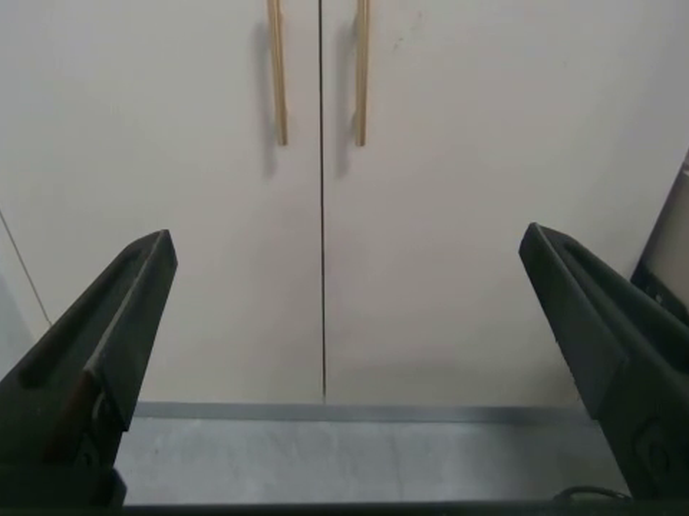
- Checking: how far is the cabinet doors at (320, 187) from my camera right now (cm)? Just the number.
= 55.1
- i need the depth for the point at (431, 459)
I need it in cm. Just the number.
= 79.3
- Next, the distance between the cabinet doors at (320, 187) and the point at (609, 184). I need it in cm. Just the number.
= 33.6
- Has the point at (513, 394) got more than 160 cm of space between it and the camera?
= no
